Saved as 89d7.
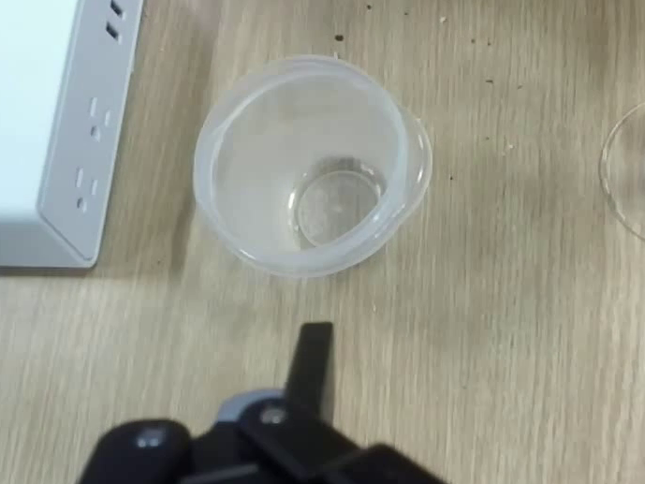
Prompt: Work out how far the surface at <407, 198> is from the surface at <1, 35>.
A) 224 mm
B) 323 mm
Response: A

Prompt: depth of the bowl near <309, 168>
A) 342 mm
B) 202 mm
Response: A

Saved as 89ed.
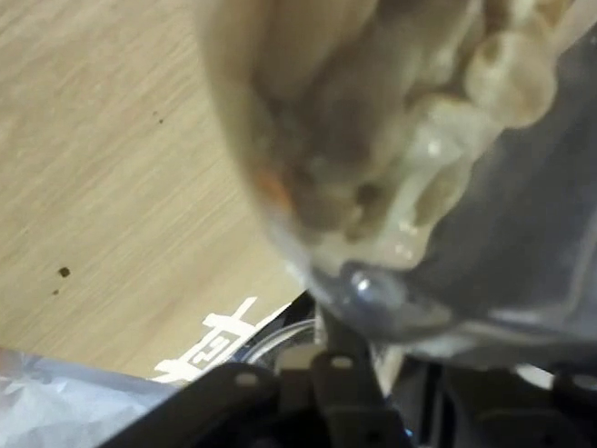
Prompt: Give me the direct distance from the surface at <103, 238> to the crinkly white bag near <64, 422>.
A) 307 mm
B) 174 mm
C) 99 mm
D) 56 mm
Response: A

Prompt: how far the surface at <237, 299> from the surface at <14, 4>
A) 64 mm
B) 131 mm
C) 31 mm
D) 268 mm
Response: D

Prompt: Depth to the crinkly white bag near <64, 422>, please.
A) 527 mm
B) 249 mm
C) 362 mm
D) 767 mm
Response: A

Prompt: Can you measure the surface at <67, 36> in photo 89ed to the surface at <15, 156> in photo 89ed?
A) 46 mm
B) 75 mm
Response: A

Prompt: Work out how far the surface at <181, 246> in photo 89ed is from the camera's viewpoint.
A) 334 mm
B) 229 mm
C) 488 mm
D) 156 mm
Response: A

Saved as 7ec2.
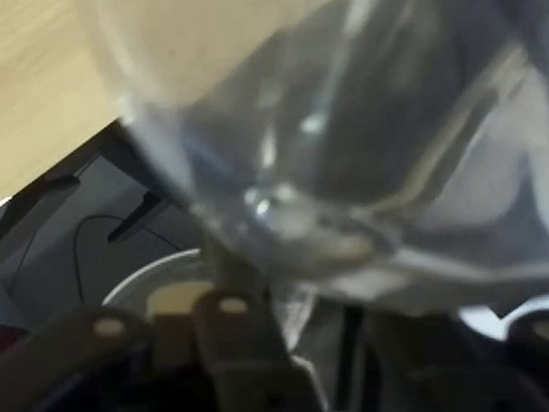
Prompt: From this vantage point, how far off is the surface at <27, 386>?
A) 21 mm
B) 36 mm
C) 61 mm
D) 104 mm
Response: D

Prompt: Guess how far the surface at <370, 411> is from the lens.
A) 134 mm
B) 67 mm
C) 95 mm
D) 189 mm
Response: A

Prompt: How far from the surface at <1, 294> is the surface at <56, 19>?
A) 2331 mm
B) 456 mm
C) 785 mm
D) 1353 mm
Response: D

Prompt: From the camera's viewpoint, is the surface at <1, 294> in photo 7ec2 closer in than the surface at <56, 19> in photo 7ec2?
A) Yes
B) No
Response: B

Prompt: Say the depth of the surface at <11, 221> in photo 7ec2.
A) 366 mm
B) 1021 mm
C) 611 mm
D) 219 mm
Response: B

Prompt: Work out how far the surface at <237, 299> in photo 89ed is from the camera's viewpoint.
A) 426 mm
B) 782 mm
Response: A

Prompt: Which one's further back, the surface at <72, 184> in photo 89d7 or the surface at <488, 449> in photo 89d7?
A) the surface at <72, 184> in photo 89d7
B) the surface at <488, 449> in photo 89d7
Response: A

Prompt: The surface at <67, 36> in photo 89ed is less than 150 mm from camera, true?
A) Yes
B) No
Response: B

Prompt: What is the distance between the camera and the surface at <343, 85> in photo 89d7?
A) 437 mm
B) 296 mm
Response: B

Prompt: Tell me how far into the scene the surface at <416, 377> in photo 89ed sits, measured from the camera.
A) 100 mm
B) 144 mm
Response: B

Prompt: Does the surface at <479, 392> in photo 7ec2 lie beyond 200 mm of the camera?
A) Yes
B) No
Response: B

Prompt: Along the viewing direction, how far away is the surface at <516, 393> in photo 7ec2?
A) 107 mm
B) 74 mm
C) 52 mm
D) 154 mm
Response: A

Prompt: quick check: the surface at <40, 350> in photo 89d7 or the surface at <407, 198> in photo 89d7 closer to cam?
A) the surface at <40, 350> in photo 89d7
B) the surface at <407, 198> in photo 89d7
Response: B

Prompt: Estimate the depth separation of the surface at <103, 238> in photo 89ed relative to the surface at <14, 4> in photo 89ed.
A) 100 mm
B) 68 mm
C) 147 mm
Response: A

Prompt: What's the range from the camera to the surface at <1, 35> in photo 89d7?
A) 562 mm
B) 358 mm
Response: B

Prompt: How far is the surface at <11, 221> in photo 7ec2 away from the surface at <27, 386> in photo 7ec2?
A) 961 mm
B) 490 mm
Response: A

